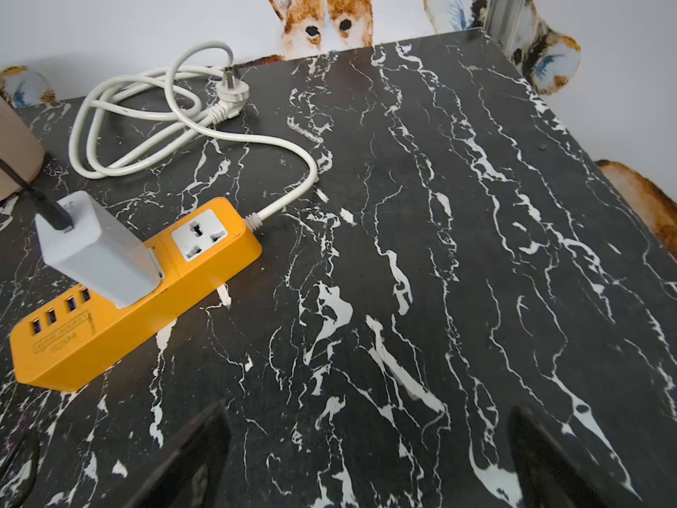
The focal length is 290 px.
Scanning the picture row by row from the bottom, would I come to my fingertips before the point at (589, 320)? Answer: Yep.
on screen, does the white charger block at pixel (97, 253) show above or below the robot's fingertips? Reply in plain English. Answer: The white charger block at pixel (97, 253) appears above the robot's fingertips in the 2D image.
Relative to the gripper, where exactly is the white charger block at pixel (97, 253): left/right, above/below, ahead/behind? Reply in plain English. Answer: 15.3 centimetres left, 1.7 centimetres up and 8.0 centimetres forward to get there.
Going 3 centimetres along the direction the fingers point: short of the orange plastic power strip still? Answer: yep
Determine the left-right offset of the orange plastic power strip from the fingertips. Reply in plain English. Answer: It comes to 19.0 centimetres left.
